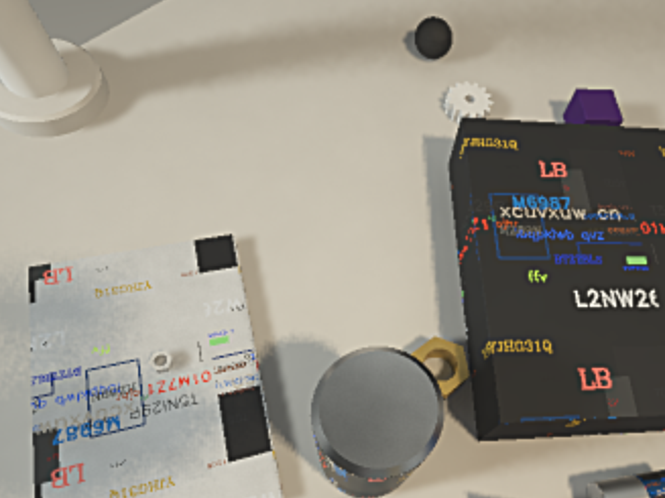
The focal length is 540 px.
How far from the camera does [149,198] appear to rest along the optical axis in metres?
0.47

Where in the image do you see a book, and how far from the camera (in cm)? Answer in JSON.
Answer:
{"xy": [133, 417], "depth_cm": 37.2}

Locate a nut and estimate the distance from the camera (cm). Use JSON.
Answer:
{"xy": [157, 356], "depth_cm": 38.7}

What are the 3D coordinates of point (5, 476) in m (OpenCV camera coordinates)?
(-0.193, 0.143, 0.366)

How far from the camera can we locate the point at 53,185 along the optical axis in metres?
0.47

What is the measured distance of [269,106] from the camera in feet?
1.70

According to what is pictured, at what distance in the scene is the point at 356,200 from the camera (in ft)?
1.53

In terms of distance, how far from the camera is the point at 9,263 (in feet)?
1.45

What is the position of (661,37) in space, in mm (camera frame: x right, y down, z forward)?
(376, -239, 574)

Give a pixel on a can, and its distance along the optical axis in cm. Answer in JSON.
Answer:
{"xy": [375, 419], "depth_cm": 25.5}

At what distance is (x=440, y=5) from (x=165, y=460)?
50.6cm

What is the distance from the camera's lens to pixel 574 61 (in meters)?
0.55

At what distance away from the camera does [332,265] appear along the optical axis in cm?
43.6

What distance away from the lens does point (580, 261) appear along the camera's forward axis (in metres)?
0.36
